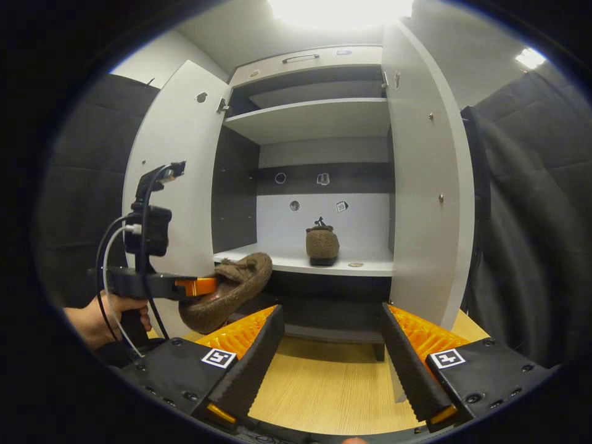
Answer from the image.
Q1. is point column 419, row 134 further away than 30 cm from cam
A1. no

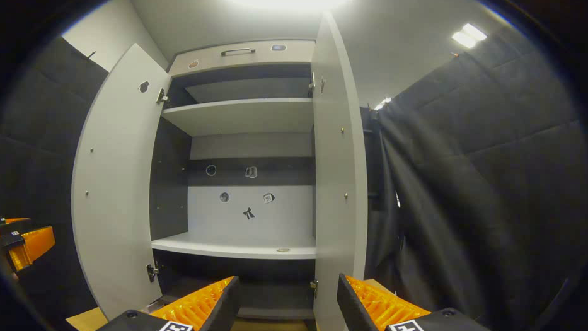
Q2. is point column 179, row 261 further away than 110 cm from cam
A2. no

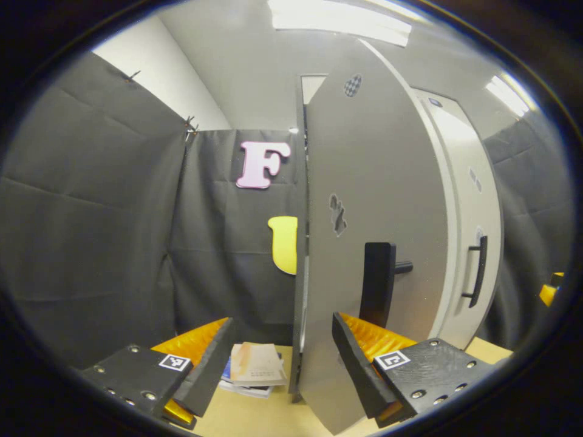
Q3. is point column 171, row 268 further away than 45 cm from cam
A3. yes

